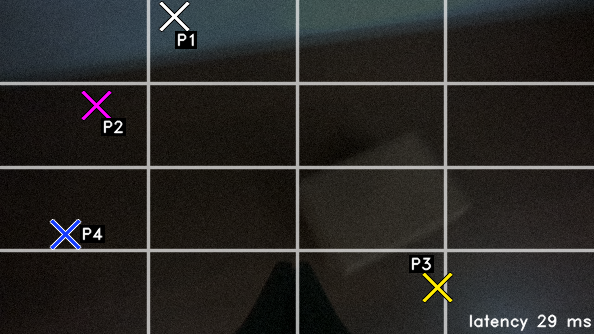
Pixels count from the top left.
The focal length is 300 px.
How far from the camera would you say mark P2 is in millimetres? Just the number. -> 543
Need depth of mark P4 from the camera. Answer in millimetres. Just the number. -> 481
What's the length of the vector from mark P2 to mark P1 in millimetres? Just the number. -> 215
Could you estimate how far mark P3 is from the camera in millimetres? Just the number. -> 499
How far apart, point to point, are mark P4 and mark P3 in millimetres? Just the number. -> 616
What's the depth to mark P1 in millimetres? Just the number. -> 507
